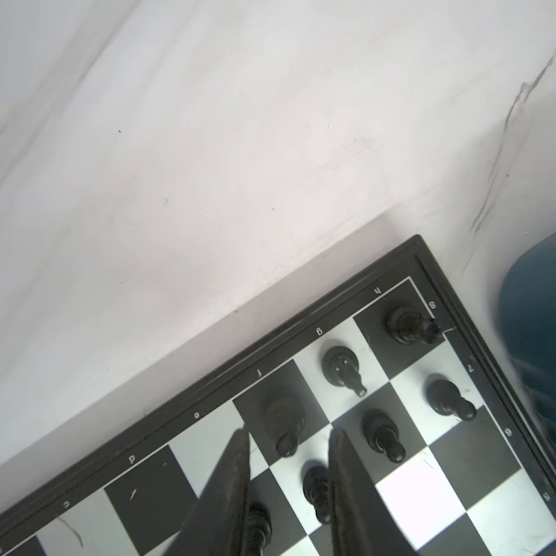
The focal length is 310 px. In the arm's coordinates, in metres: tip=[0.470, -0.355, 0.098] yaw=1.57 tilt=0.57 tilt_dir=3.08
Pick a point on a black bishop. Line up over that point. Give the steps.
Black bishop: pixel (283, 423)
Spot straight below the gripper: (282, 394)
Offset right in the picture: about 0.000 m
Offset up in the picture: about -0.010 m
Picture right, in the arm's axes = (cos(yaw), sin(yaw)) = (cos(1.57), sin(1.57)) = (0.001, 1.000)
Picture up, in the arm's axes = (-sin(yaw), cos(yaw)) = (-1.000, 0.001)
Move = offset right * picture right + offset up * picture up = 0.000 * (0.001, 1.000) + (-0.010) * (-1.000, 0.001) = (0.010, 0.000) m
Target = tip + move = (0.470, -0.355) + (0.010, 0.000) = (0.480, -0.355) m
Distance to move = sqrt(0.010^2 + 0.000^2) = 0.010 m
Lined up to begin with (within 0.02 m)? 0.010 < 0.02, so yes
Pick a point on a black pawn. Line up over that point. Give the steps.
Black pawn: pixel (317, 489)
Spot straight below the gripper: (282, 394)
Offset right in the picture: about 0.016 m
Offset up in the picture: about -0.038 m
Picture right, in the arm's axes = (cos(yaw), sin(yaw)) = (cos(1.57), sin(1.57)) = (0.001, 1.000)
Picture up, in the arm's axes = (-sin(yaw), cos(yaw)) = (-1.000, 0.001)
Move = offset right * picture right + offset up * picture up = 0.016 * (0.001, 1.000) + (-0.038) * (-1.000, 0.001) = (0.038, 0.016) m
Target = tip + move = (0.470, -0.355) + (0.038, 0.016) = (0.508, -0.339) m
Distance to move = sqrt(0.038^2 + 0.016^2) = 0.041 m
Lined up to begin with (within 0.02 m)? 0.041 >= 0.02, so no
